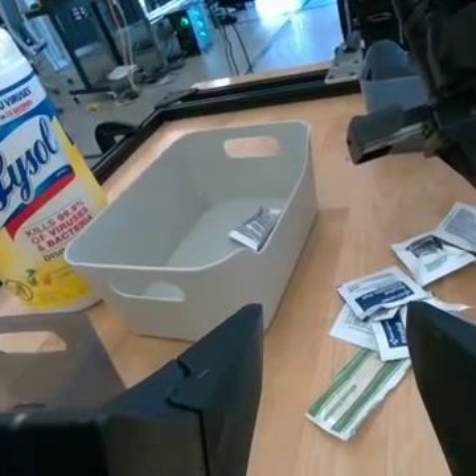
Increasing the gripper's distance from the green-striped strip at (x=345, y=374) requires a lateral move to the left.
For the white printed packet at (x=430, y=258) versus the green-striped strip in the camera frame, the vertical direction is up.
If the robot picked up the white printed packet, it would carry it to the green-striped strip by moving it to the left in the frame.
